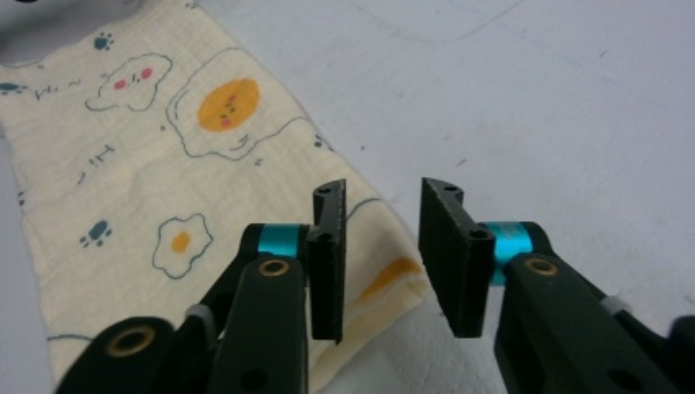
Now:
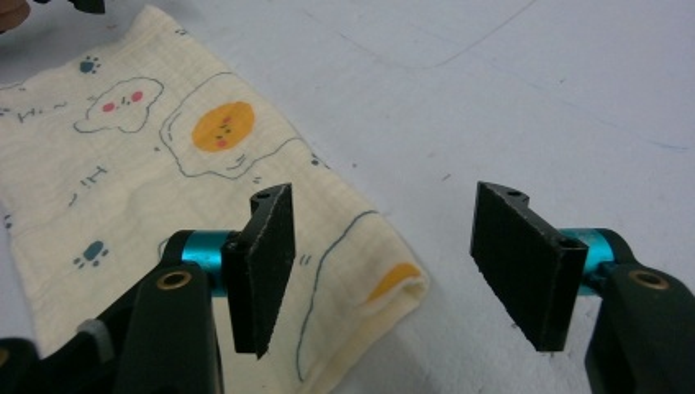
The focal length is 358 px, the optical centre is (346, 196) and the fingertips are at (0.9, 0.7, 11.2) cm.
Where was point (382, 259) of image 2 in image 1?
[380, 252]
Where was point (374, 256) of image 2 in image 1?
[372, 249]
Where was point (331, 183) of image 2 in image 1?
[334, 166]
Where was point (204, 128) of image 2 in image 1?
[209, 107]
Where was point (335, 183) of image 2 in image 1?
[338, 166]
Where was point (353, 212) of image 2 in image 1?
[354, 199]
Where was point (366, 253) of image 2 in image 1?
[364, 245]
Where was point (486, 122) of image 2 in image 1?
[510, 101]
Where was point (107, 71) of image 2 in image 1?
[120, 47]
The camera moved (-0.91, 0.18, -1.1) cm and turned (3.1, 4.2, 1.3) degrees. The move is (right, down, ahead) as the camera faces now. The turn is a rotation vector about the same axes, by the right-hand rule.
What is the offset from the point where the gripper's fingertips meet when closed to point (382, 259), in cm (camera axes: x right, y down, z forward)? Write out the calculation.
Match in image 1: (380, 252)
Lens distortion: small
Corrected for the turn = (380, 252) rotated by (-3.1, -4.2, -1.3) degrees = (355, 271)
Parallax in x = 355 - 382 = -27 px
Pixels from centre = 355 - 346 = 9 px
Depth = (focal length · move right - pixels from centre · move ahead) / parallax = (358 · (-0.91) - 9 · (-1.1)) / (-27) = (-325.78 - (-9.9)) / (-27) = -315.88 / (-27) = 11.7 cm
Right of the camera = (x - centre x) · depth / focal length = (382 - 346) · 11.7 / 358 = 1.2 cm
Down from the camera = (y - centre y) · depth / focal length = (259 - 196) · 11.7 / 358 = 2.1 cm
From the fingertips = (right, down, depth) - fingertips = (1.2, 2.1, 11.7) - (0.9, 0.7, 11.2) = (0.3, 1.4, 0.5) cm
Is that point where the fingertips would close? maybe
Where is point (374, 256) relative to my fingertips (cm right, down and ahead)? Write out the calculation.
Match in image 1: (372, 249)
Lens distortion: small
Corrected for the turn = (372, 249) rotated by (-3.1, -4.2, -1.3) degrees = (347, 268)
Parallax in x = 347 - 374 = -27 px
Pixels from centre = 347 - 346 = 1 px
Depth = (focal length · move right - pixels from centre · move ahead) / parallax = (358 · (-0.91) - 1 · (-1.1)) / (-27) = (-325.78 - (-1.1)) / (-27) = -324.68 / (-27) = 12.0 cm
Right of the camera = (x - centre x) · depth / focal length = (374 - 346) · 12.0 / 358 = 0.9 cm
Down from the camera = (y - centre y) · depth / focal length = (256 - 196) · 12.0 / 358 = 2.0 cm
From the fingertips = (right, down, depth) - fingertips = (0.9, 2.0, 12.0) - (0.9, 0.7, 11.2) = (0.0, 1.3, 0.8) cm
Is that point where the fingertips would close? maybe
